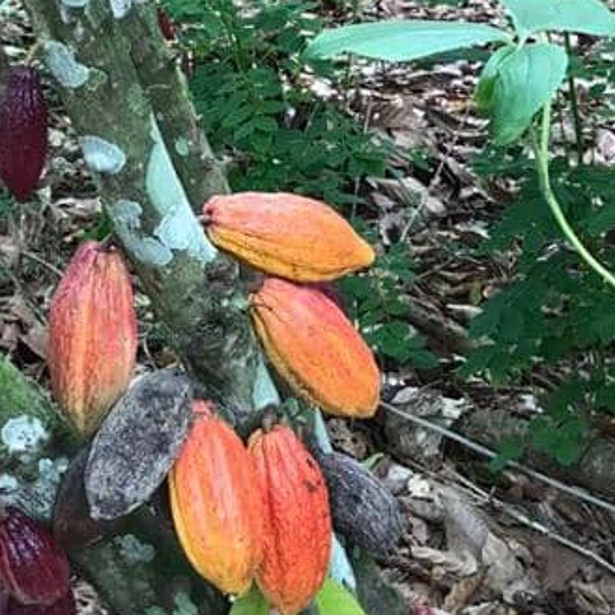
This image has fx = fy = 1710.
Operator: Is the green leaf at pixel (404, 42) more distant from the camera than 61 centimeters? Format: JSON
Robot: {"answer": true}
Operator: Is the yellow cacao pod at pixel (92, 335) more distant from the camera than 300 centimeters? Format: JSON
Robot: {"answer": false}
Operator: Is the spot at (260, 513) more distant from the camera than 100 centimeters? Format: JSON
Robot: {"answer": true}
